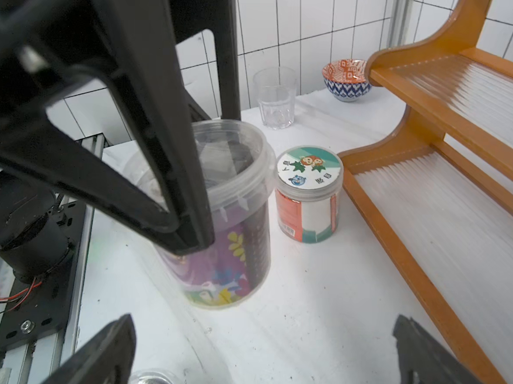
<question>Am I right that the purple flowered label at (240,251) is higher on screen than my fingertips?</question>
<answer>yes</answer>
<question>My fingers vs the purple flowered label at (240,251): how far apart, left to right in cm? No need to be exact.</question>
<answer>left 1</answer>
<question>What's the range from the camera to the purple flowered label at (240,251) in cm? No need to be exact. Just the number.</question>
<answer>12</answer>
